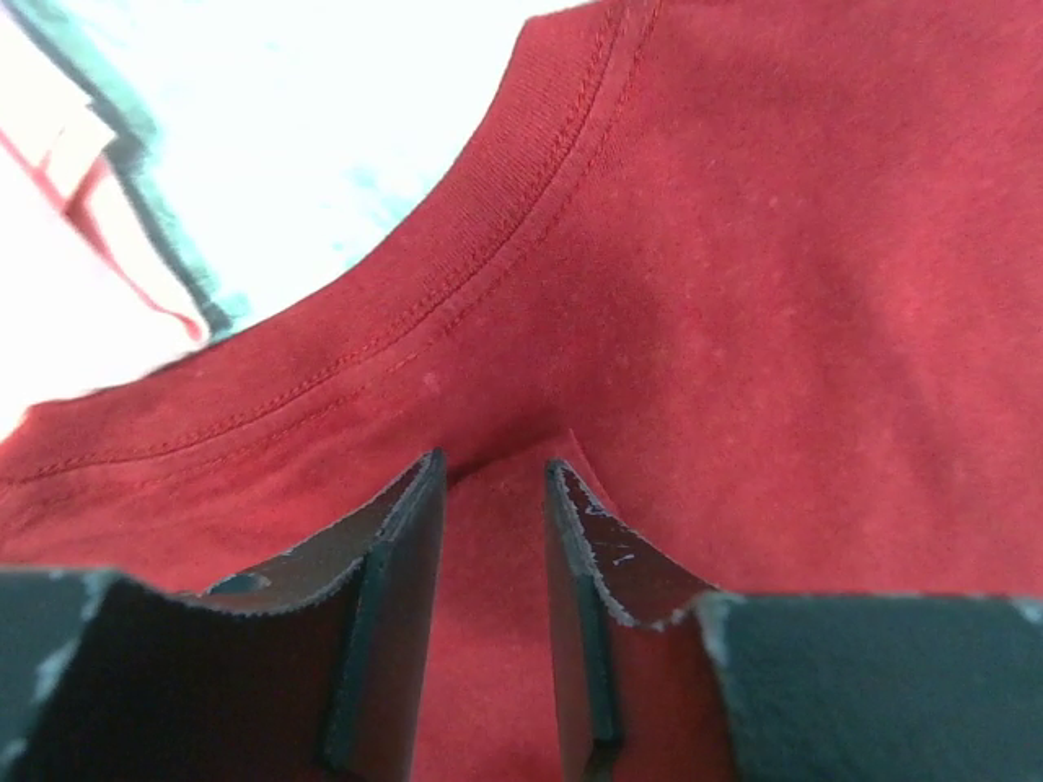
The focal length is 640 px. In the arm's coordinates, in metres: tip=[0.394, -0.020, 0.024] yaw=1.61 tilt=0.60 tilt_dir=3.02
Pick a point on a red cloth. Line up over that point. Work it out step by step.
Red cloth: pixel (722, 256)
Spot straight below the gripper: (490, 453)
Gap right in the image ≈ 0.054 m
Gap up in the image ≈ 0.049 m
Image right, in the arm's axes = (cos(yaw), sin(yaw)) = (cos(1.61), sin(1.61)) = (-0.039, 0.999)
Image up, in the arm's axes = (-sin(yaw), cos(yaw)) = (-0.999, -0.039)
Move = gap right × image right + gap up × image up = 0.054 × (-0.039, 0.999) + 0.049 × (-0.999, -0.039) = (-0.051, 0.052) m
New position = tip + move = (0.394, -0.020) + (-0.051, 0.052) = (0.343, 0.032) m
Length of the move = √((-0.051)² + 0.052²) = 0.073 m
Lined up already (within 0.02 m)? 0.073 ≥ 0.02, so no
